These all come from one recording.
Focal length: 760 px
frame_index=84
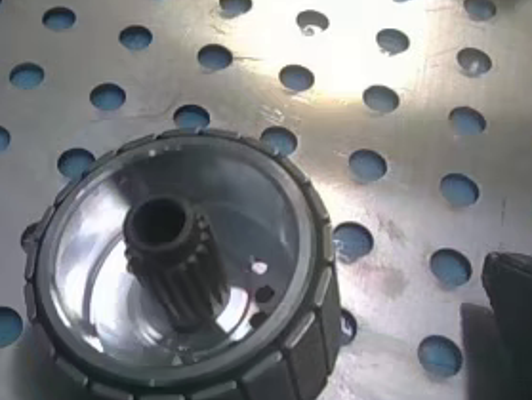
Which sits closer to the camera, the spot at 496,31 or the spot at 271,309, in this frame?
the spot at 271,309
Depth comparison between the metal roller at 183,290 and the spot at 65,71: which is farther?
the spot at 65,71
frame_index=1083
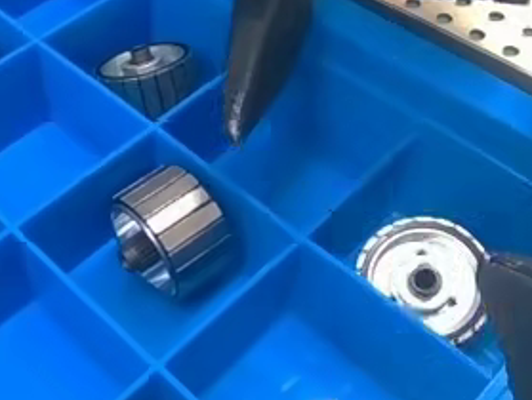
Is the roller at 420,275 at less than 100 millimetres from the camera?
nope
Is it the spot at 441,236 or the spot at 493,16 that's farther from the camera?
the spot at 493,16
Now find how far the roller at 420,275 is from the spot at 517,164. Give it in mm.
about 39 millimetres
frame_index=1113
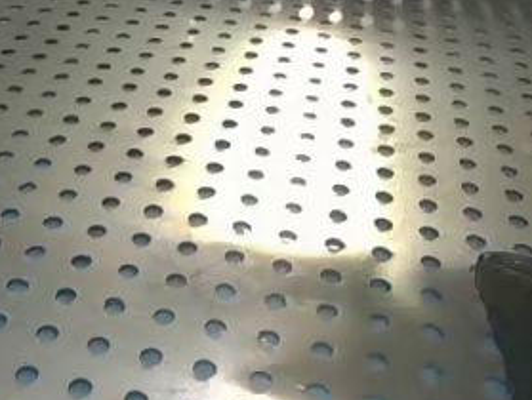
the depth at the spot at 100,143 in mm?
about 278 millimetres
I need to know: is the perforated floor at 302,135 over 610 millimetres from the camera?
nope
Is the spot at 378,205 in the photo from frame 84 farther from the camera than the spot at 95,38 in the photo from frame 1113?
nope
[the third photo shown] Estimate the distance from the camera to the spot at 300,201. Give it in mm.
about 263 millimetres
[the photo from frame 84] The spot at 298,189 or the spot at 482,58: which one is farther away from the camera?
the spot at 482,58
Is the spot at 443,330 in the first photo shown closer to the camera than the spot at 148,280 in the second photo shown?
yep
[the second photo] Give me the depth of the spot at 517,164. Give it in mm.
about 208 millimetres
